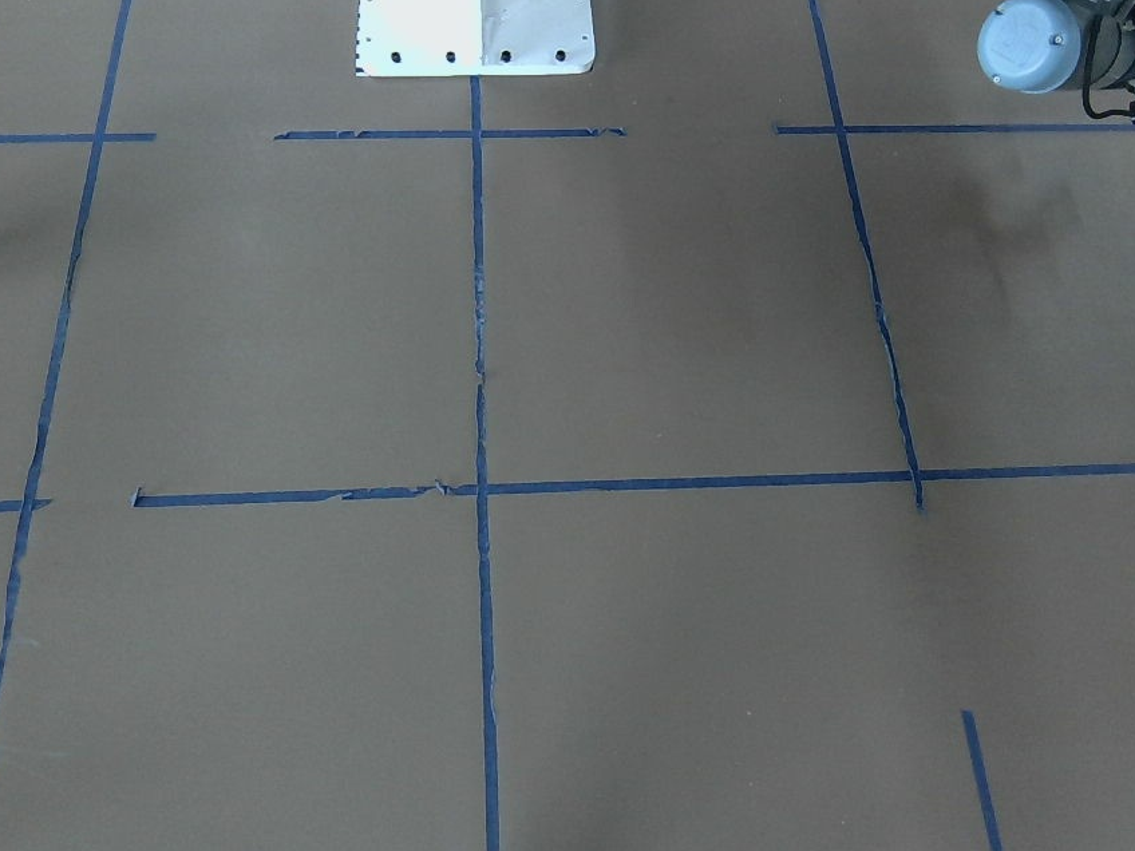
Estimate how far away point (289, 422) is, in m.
0.851
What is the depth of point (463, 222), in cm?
95.2
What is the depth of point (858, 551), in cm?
82.8
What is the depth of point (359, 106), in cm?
100.9
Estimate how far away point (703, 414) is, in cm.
87.9
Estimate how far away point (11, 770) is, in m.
0.727
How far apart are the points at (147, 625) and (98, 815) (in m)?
0.145
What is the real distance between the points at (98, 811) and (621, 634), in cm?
43.4
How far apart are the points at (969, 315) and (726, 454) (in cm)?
30.1
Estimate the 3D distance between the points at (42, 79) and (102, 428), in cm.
43.0
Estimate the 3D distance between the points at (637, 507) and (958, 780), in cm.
33.9
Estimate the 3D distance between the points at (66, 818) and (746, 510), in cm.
60.8
